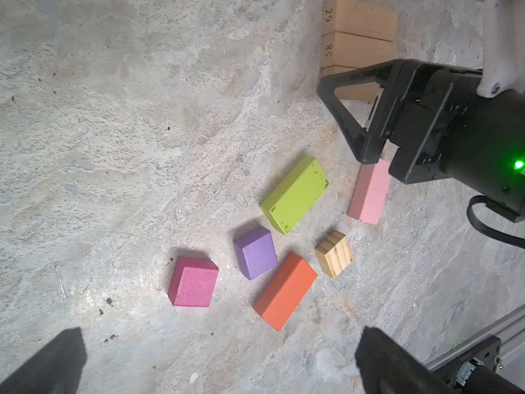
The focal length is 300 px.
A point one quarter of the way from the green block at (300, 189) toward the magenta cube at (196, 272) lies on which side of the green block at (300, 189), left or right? left
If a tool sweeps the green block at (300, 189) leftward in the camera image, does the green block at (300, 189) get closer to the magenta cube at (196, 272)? yes
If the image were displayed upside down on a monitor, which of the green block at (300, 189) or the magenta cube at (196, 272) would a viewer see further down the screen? the green block
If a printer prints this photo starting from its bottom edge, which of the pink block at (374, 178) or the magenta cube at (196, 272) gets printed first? the magenta cube
